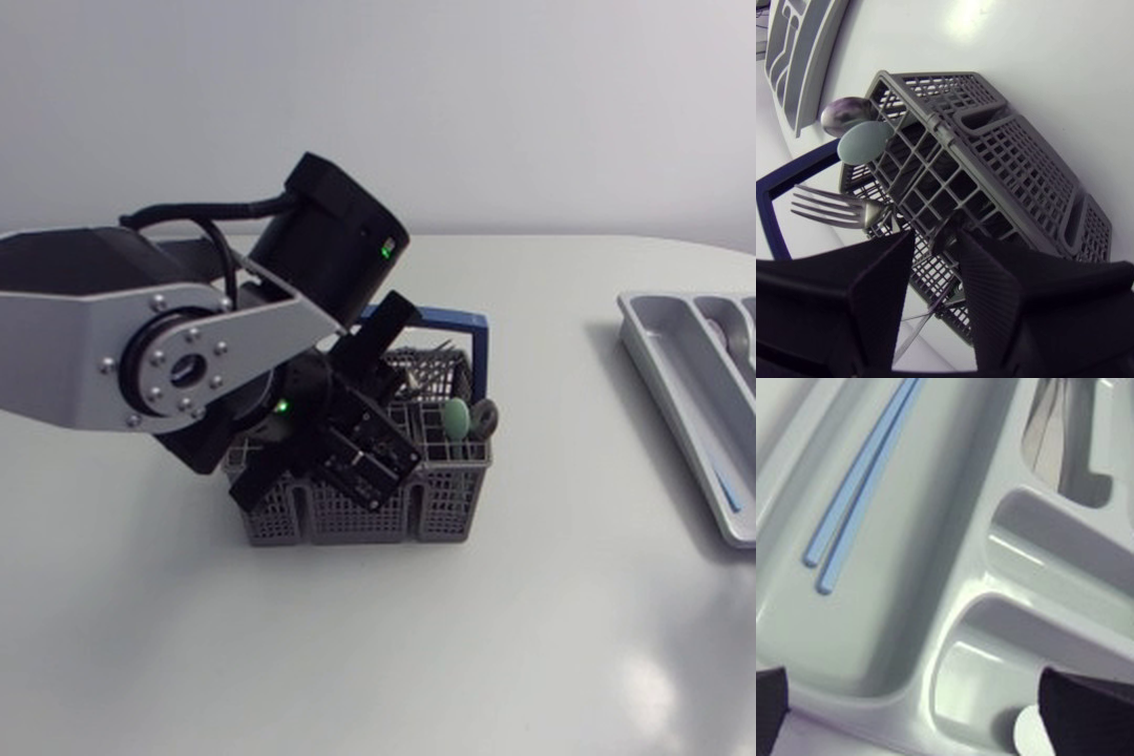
[request] How far is the point at 875,461 from where the picture was taken? Reply in plain English.
[reply] The distance between the lens and the point at 875,461 is 22.4 cm.
[request] Which is at a greater distance from the camera, the point at 930,730 or the point at 917,469? Reply in plain English.
[reply] Between the point at 930,730 and the point at 917,469, the greater distance from the camera belongs to the point at 917,469.
[request] How far from the camera would you say the point at 1116,552 is? Reply in plain English.
[reply] The distance between the lens and the point at 1116,552 is 21.4 cm.
[request] Compute the depth of the point at 867,485 in camera coordinates. Reply in plain English.
[reply] The point at 867,485 appears at a camera distance of 21.6 cm.
